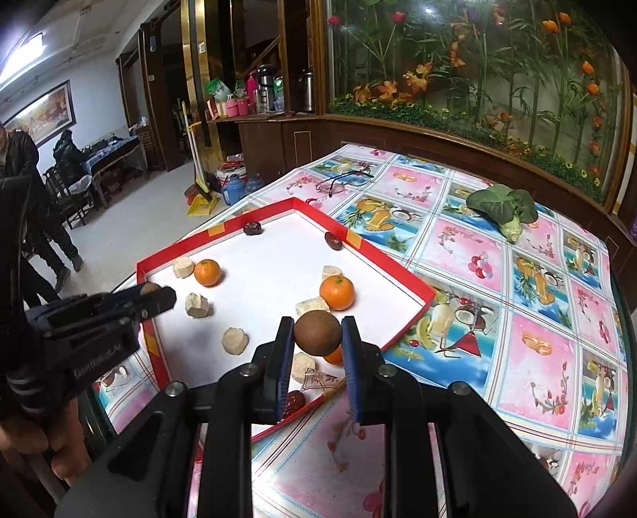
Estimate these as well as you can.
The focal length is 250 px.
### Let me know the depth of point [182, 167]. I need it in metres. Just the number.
3.02

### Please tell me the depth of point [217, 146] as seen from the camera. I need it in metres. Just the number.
1.83

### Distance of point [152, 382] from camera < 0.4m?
yes

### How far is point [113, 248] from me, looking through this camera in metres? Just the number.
1.68

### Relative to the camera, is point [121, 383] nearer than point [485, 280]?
yes

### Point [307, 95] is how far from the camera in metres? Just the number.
1.31

